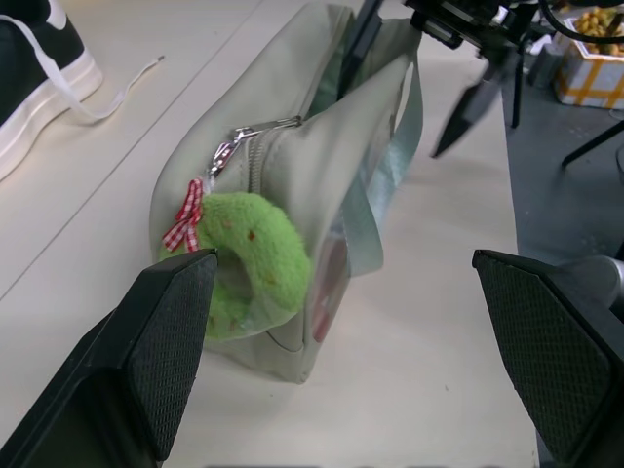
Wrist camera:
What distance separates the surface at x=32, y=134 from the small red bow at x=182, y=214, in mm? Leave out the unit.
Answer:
352
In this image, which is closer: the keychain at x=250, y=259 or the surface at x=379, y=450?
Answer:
keychain at x=250, y=259
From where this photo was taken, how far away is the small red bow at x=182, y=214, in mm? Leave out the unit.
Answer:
136
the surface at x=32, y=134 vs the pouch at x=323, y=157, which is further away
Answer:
surface at x=32, y=134
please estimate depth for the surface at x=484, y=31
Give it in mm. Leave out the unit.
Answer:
239
